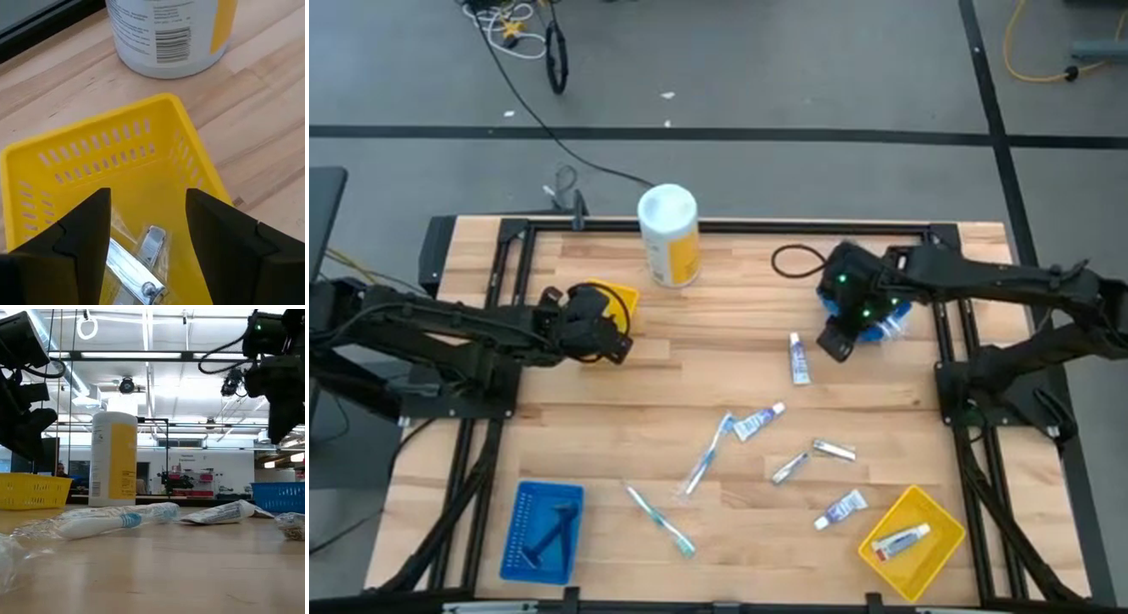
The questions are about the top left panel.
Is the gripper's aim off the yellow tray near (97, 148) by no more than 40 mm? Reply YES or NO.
YES
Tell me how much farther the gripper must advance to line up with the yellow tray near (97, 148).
7.6 cm
